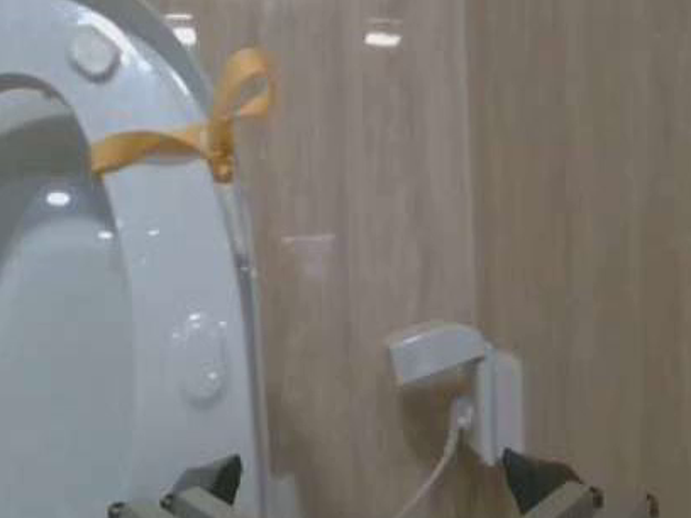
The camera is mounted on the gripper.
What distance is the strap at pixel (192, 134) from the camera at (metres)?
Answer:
0.425 metres
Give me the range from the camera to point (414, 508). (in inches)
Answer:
28.7 inches
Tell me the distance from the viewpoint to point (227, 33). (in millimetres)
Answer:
764 millimetres
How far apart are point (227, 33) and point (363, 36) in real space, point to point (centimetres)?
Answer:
18.5 centimetres
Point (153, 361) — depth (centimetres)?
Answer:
36.4 centimetres
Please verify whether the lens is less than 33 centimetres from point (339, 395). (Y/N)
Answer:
N
